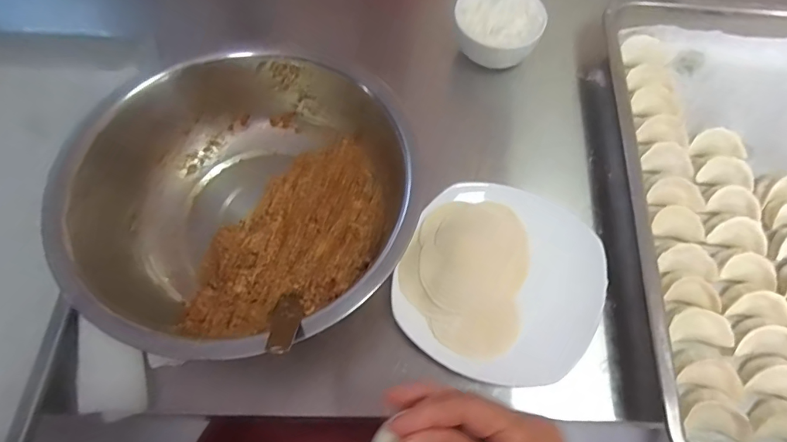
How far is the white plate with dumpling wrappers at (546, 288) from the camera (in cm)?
39.8
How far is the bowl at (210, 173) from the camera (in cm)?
40.5
